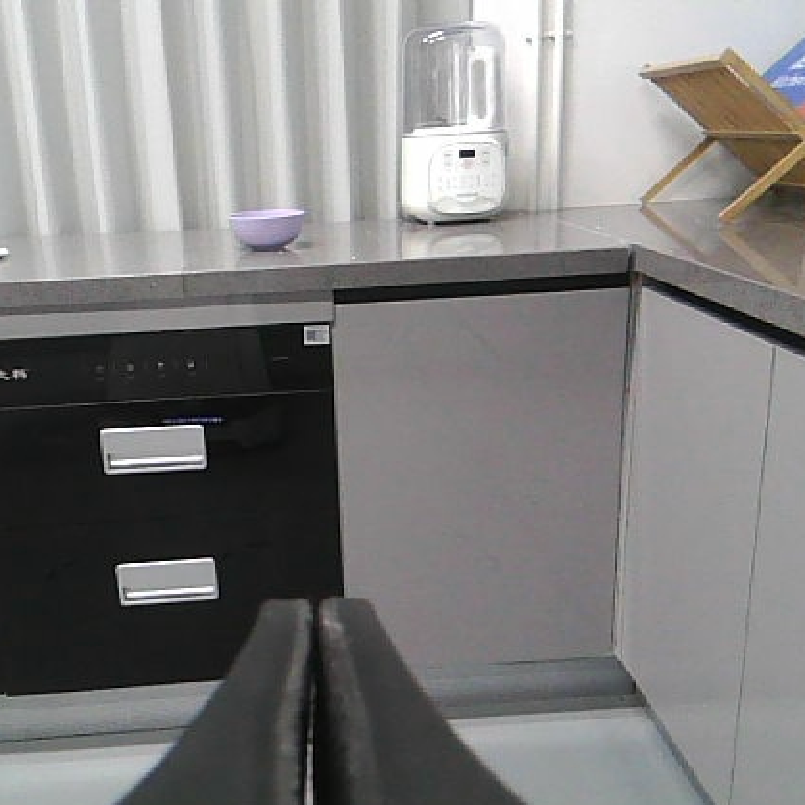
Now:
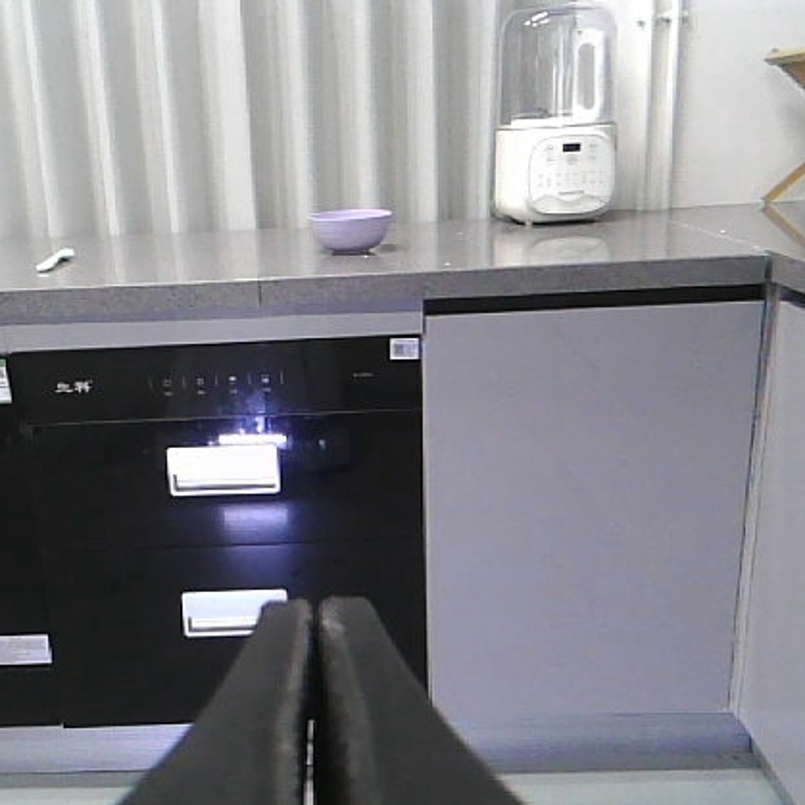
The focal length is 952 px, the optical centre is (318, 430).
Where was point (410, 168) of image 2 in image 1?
[323, 171]
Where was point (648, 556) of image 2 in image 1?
[538, 518]
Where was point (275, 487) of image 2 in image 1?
[202, 463]
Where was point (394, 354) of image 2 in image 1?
[307, 339]
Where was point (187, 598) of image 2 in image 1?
[121, 569]
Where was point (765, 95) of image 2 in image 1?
[641, 105]
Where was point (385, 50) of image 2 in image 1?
[297, 63]
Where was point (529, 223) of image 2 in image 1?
[431, 223]
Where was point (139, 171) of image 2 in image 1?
[68, 175]
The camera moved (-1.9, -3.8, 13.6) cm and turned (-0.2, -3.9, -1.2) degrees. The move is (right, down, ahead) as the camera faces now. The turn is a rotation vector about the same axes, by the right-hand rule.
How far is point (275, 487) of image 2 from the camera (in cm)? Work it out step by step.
Match in image 1: (202, 463)
Lens distortion: small
With the camera's turn undone = (202, 463) rotated by (0.2, 3.9, 1.2) degrees = (267, 458)
Shift in y = 458 - 487 = -29 px
Pixels from centre = 458 - 430 = 28 px
Depth = (focal length * move down - pixels from centre * move ahead) / shift = (952 * (-3.8) - 28 * 13.6) / (-29) = (-3617.6 - 380.8) / (-29) = -3998.4 / (-29) = 137.9 cm
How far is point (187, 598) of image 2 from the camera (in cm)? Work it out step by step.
Match in image 1: (121, 569)
Lens distortion: small
With the camera's turn undone = (121, 569) rotated by (0.2, 3.9, 1.2) degrees = (185, 561)
Shift in y = 561 - 598 = -37 px
Pixels from centre = 561 - 430 = 131 px
Depth = (focal length * move down - pixels from centre * move ahead) / shift = (952 * (-3.8) - 131 * 13.6) / (-37) = (-3617.6 - 1781.6) / (-37) = -5399.2 / (-37) = 145.9 cm
